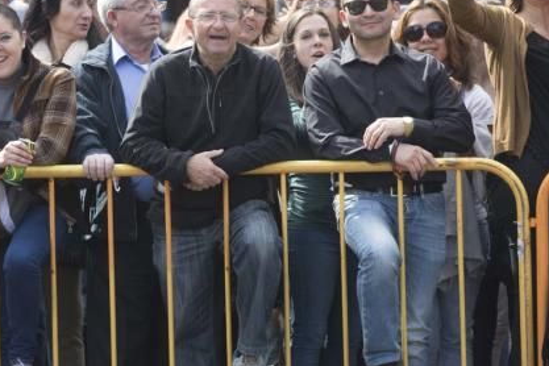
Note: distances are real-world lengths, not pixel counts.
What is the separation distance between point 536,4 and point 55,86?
6.34 feet

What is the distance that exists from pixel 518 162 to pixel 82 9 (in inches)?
81.3

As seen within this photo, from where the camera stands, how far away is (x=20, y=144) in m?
16.8

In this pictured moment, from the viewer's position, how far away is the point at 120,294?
17.3 meters

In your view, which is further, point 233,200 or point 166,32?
point 166,32

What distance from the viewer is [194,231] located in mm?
17005

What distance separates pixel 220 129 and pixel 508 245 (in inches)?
51.9

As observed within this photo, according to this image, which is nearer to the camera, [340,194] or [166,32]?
[340,194]

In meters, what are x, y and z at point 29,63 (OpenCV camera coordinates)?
(-0.95, -0.46, 17.19)

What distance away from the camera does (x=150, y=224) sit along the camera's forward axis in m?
17.4

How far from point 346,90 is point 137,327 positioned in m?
1.24

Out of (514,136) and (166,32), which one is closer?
(514,136)

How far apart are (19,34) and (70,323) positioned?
3.83 feet

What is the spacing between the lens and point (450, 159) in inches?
661

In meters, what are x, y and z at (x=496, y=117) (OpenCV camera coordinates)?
(0.87, -0.26, 17.46)

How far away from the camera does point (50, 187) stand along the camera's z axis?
667 inches

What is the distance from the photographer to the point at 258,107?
55.8ft

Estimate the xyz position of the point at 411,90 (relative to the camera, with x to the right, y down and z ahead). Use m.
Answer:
(0.53, -0.36, 17.04)

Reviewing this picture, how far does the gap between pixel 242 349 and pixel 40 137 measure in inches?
44.0

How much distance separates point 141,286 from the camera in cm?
1735

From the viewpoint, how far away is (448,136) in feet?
55.1
